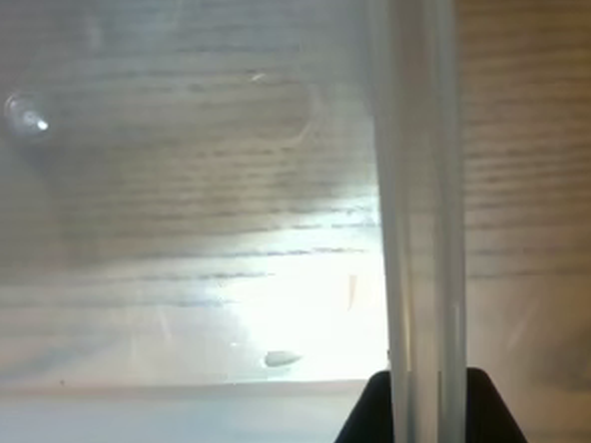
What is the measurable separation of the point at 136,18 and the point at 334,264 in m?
0.096

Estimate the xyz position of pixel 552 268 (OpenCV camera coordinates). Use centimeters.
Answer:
(8.9, 1.7, 21.4)

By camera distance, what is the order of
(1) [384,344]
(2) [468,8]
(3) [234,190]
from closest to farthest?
(2) [468,8] → (3) [234,190] → (1) [384,344]

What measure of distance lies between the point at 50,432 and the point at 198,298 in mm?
85

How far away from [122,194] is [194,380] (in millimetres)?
77

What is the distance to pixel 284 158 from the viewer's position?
201 millimetres

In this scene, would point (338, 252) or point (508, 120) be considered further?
point (338, 252)

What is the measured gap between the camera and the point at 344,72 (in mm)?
186

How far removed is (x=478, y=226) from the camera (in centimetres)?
20.8

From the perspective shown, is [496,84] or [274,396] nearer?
[496,84]

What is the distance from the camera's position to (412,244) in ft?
0.701

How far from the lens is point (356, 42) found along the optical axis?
18.2 centimetres

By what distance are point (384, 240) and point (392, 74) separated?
0.056 meters

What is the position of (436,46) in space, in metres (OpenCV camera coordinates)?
(0.040, -0.050, 0.180)

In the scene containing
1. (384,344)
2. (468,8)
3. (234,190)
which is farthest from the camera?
(384,344)

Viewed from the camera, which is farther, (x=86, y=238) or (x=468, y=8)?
(x=86, y=238)

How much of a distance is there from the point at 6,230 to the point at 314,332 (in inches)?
4.05

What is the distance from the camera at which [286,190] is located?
0.207 metres

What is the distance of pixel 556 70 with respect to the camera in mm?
180

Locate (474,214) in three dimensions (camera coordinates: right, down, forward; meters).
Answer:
(0.058, -0.002, 0.206)

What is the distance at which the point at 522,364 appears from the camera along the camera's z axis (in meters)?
0.236

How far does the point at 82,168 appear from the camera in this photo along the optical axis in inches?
8.24

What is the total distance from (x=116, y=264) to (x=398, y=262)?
0.300 ft
